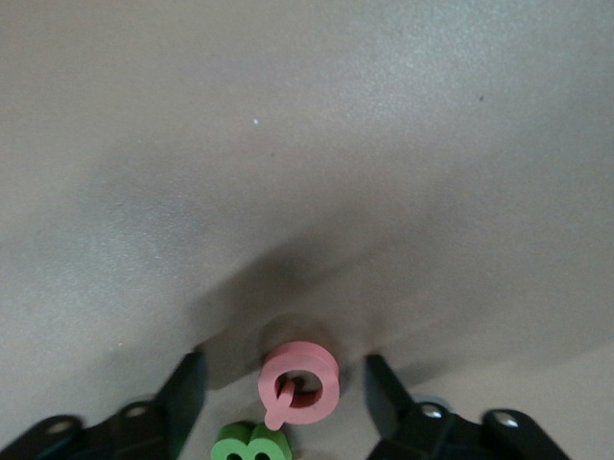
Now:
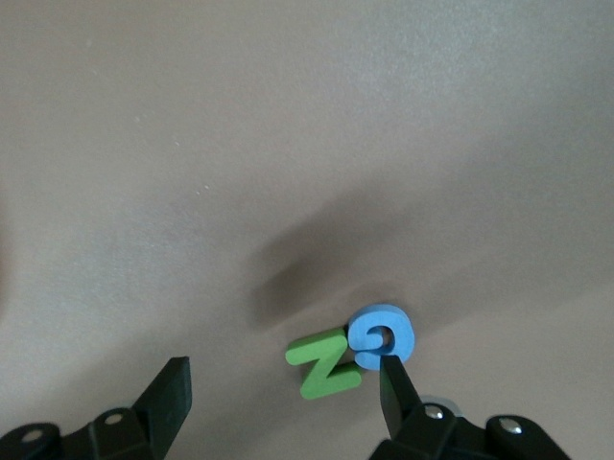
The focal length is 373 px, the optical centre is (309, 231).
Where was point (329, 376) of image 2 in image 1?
out of view
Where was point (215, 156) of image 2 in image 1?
[127, 312]
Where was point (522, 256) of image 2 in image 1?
hidden
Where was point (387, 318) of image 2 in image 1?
out of view
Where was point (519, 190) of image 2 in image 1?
[471, 368]
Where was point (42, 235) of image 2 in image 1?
out of view
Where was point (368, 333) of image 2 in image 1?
out of view
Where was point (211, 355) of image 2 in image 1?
out of view
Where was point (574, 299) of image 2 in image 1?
out of view
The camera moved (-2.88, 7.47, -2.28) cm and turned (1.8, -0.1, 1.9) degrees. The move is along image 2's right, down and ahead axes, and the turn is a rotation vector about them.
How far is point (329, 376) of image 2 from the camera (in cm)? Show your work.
Match in image 1: out of view, so can't triangulate
Depth ≈ 18.8 cm
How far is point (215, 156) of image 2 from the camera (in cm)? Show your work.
Match in image 1: (127, 312)
Lens distortion: small
Corrected for the turn = (127, 312) rotated by (-1.8, 0.1, -1.9) degrees = (129, 330)
Disparity in y = 330 − 156 = 174 px
Pixels from centre = 330 − 231 = 99 px
Depth = (focal length × move down − pixels from centre × move ahead) ÷ disparity = (373 × 7.47 − 99 × (-2.28)) ÷ 174 = (2786.31 − (-225.72)) ÷ 174 = 3012.03 ÷ 174 = 17.3 cm
